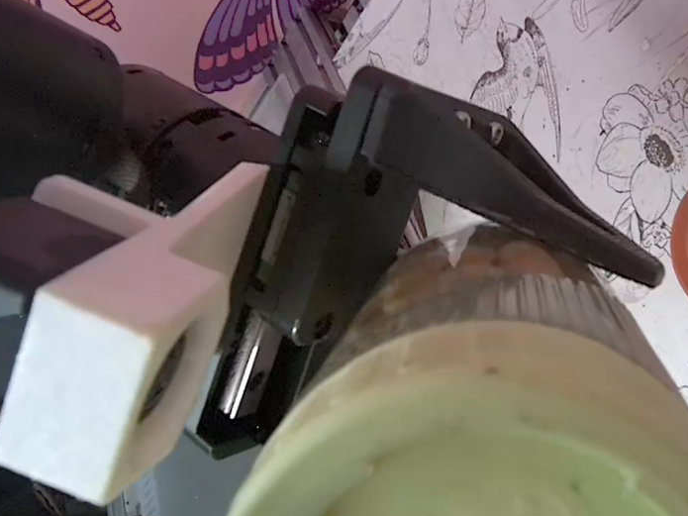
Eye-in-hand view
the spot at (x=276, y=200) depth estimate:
191 mm
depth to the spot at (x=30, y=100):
199 mm
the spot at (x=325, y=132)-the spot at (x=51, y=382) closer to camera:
the spot at (x=51, y=382)
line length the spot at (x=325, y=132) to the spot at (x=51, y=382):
88 mm
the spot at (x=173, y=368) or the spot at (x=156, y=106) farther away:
the spot at (x=156, y=106)
